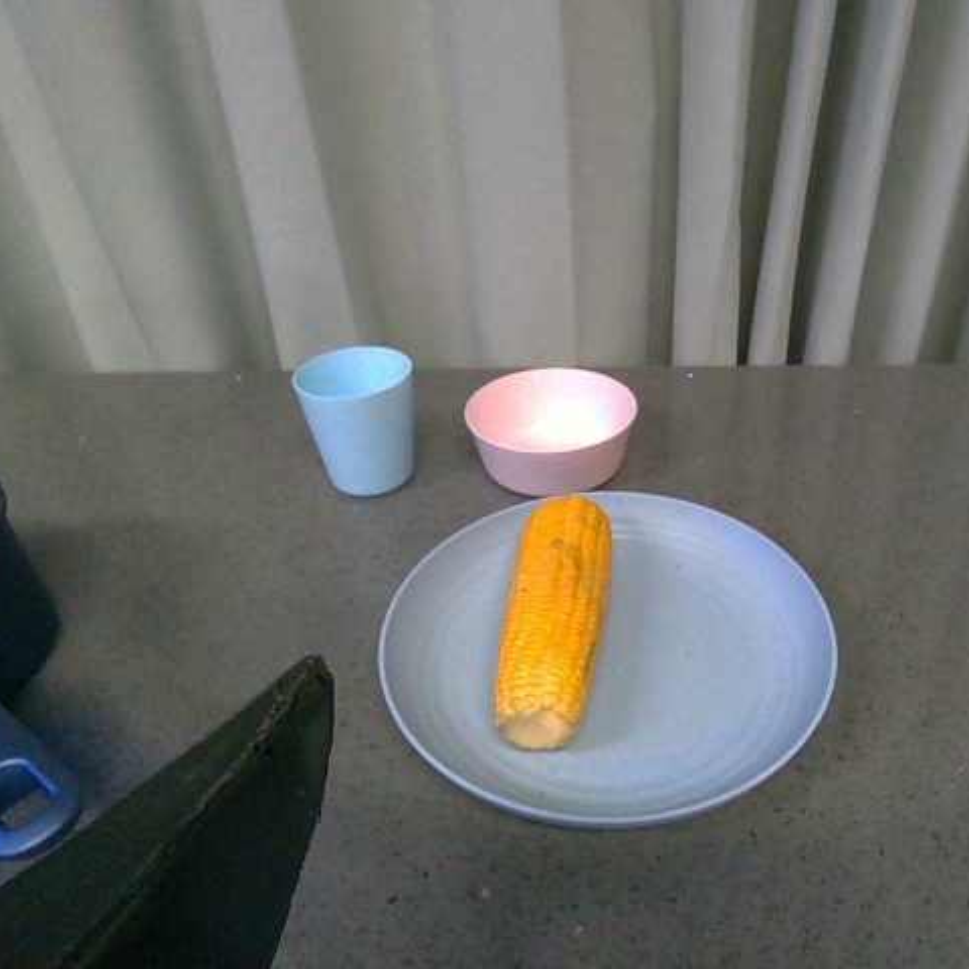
Which should a helper touch first if told to work through the objects from right to left in this photo, the corn or the cup?
the corn
If a laser dot intended for the cup fell on the corn, would the dot be off to the left or right of where it should be?
right
The plate near (x=719, y=651) should sit in the middle of the final image. Trimming is not allowed, only adding canvas: which side, right or left?
right
To crop the cup out of the photo while keeping the corn, which edge should you trim from: top or bottom?
top
